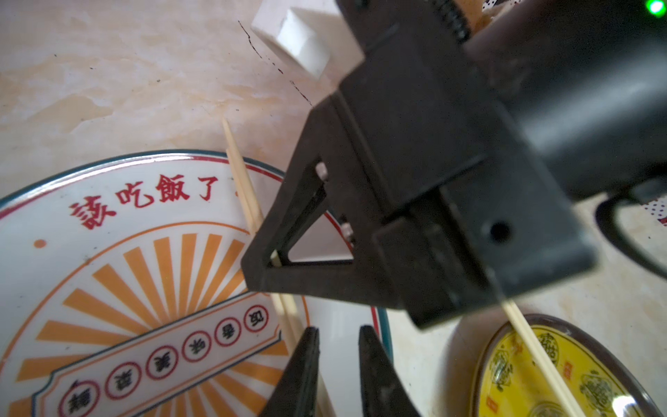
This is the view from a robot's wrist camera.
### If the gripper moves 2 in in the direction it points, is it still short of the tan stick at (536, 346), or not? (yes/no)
no

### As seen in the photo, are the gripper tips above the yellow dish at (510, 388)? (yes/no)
yes

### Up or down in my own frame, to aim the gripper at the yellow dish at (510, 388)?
down

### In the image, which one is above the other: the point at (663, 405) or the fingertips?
the fingertips

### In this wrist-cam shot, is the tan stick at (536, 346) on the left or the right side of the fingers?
right

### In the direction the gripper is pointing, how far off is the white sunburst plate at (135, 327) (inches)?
0.5 in

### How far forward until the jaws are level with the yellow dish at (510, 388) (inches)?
0.8 in

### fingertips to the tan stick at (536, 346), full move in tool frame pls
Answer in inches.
right: 4.7 in, down: 1.8 in, forward: 1.1 in

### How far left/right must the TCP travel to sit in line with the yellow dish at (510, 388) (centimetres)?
right: 10.7 cm

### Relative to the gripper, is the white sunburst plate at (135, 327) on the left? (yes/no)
yes

